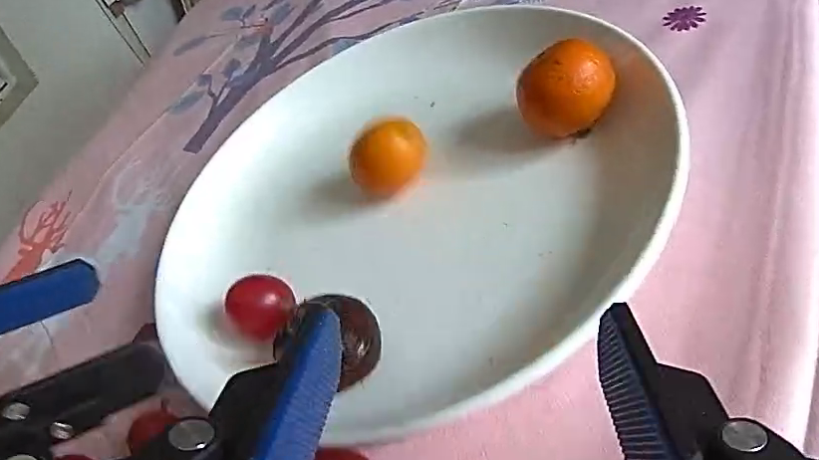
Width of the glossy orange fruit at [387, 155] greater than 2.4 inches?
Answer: No
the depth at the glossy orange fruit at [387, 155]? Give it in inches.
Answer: 11.1 inches
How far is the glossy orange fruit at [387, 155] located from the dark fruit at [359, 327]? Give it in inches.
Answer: 3.5 inches
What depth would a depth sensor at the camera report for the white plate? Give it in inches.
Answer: 9.7 inches
